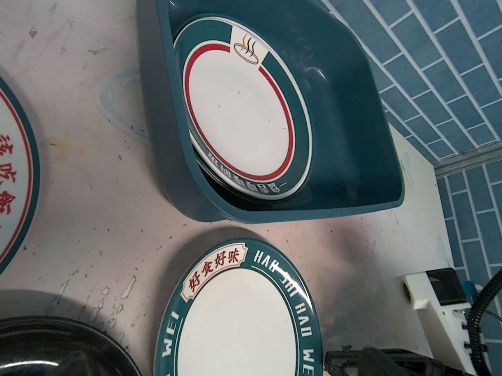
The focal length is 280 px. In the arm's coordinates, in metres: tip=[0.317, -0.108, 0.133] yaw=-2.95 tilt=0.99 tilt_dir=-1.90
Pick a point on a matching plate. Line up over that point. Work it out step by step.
Matching plate: pixel (239, 349)
Where the gripper would land: (115, 339)
Gap right in the picture ≈ 0.115 m
Gap up in the picture ≈ -0.015 m
Picture right, in the arm's axes = (cos(yaw), sin(yaw)) = (cos(-2.95), sin(-2.95)) = (-0.982, -0.190)
Picture up, in the arm's axes = (-sin(yaw), cos(yaw)) = (0.190, -0.982)
Move = gap right × picture right + gap up × picture up = 0.115 × (-0.982, -0.190) + (-0.015) × (0.190, -0.982) = (-0.116, -0.007) m
New position = tip + move = (0.317, -0.108) + (-0.116, -0.007) = (0.201, -0.115) m
Distance to move = √((-0.116)² + (-0.007)²) = 0.116 m
Lined up before moving (within 0.02 m)? 0.116 ≥ 0.02, so no
